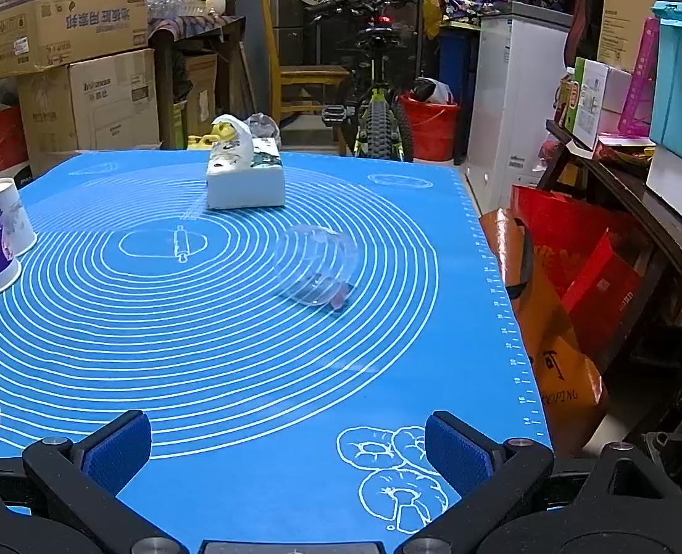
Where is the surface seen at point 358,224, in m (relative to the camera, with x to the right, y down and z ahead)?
(0.020, -0.059, 0.512)

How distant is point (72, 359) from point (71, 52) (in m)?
1.077

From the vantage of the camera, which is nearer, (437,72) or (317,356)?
(317,356)

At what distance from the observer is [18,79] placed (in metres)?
1.003

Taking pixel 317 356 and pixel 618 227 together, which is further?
pixel 618 227

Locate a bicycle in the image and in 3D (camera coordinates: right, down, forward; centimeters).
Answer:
(375, 80), at (10.8, -56.9, 124.9)

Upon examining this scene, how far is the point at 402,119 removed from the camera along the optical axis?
162.6cm

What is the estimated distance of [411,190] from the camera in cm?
61.5

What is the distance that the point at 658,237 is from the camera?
0.600m

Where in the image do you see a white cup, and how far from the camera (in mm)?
(12,216), 402 mm

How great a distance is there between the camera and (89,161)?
0.708 meters

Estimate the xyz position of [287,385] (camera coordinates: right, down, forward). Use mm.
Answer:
(-34, 70, 292)

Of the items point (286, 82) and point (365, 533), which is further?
point (286, 82)

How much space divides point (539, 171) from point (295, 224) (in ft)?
3.766

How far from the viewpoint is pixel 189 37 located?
4.959 feet

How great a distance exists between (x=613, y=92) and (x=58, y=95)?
1388mm

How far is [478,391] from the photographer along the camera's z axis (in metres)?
0.296

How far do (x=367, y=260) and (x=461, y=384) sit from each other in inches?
6.85

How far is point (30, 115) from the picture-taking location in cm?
106.1
